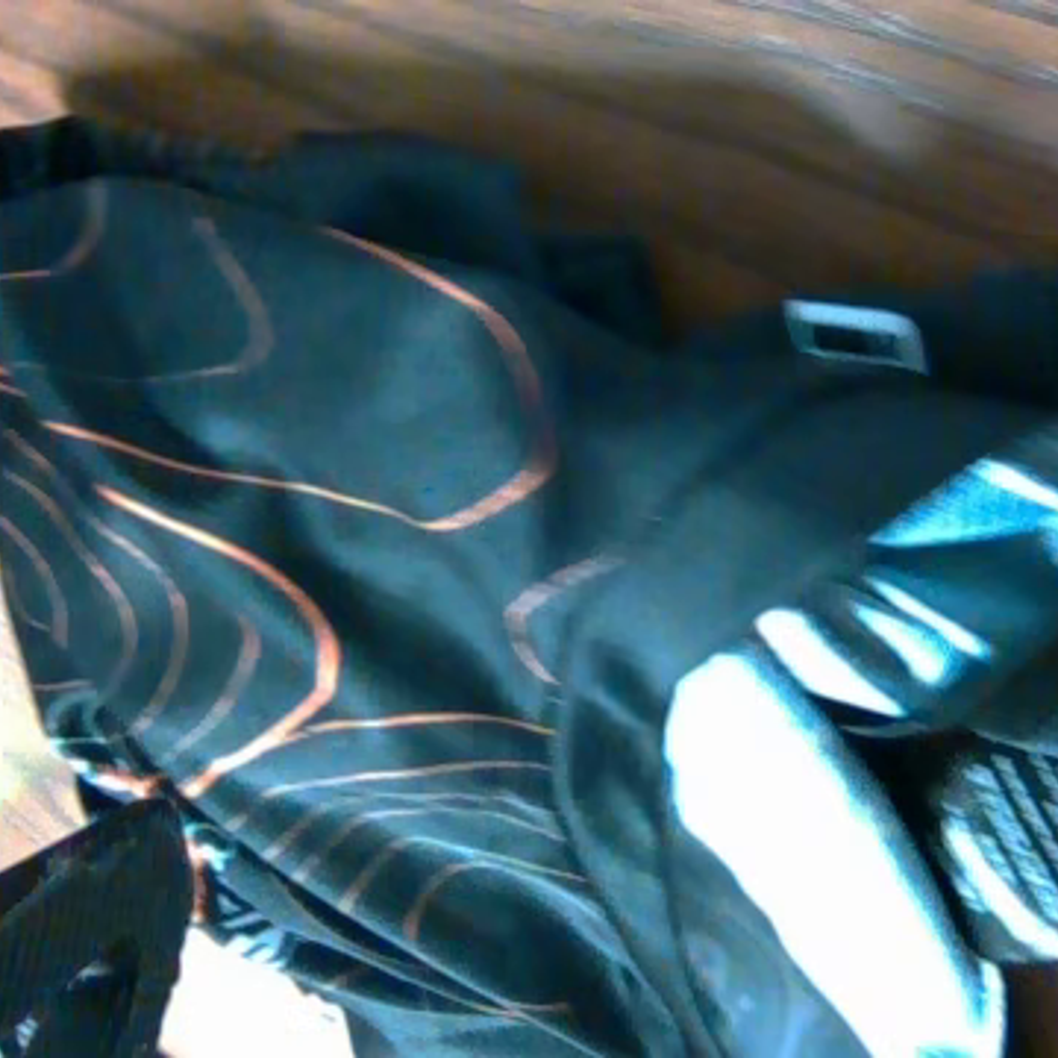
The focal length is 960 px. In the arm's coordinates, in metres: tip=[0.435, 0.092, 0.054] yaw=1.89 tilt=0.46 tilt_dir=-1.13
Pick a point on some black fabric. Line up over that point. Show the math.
Black fabric: pixel (398, 512)
Spot straight below the gripper: (779, 673)
Offset right in the image ≈ -0.050 m
Offset up in the image ≈ 0.018 m
Image right, in the arm's axes = (cos(yaw), sin(yaw)) = (cos(1.89), sin(1.89)) = (-0.314, 0.949)
Image up, in the arm's axes = (-sin(yaw), cos(yaw)) = (-0.949, -0.314)
Move = offset right · image right + offset up · image up = -0.050 · (-0.314, 0.949) + 0.018 · (-0.949, -0.314) = (-0.001, -0.053) m
New position = tip + move = (0.435, 0.092) + (-0.001, -0.053) = (0.434, 0.039) m
Distance to move = √((-0.001)² + (-0.053)²) = 0.053 m
Lined up before moving (within 0.02 m)? 0.053 ≥ 0.02, so no
